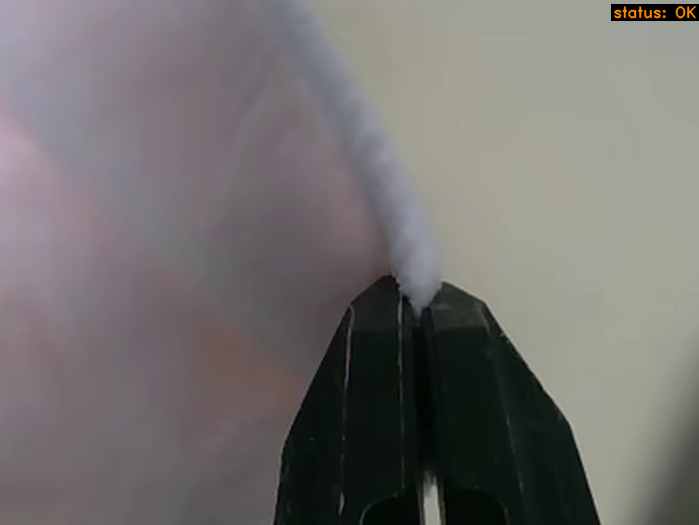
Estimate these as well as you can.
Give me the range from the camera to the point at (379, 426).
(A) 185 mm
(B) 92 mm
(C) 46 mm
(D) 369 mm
B
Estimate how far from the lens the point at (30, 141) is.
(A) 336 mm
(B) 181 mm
B
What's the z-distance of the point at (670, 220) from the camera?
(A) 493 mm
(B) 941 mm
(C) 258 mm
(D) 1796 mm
C
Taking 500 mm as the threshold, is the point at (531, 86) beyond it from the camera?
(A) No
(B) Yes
A
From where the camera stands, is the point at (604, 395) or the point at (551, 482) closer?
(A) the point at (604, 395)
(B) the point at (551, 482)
B
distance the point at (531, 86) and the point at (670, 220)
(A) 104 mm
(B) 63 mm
B
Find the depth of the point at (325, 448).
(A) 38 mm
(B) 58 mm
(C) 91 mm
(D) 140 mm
C
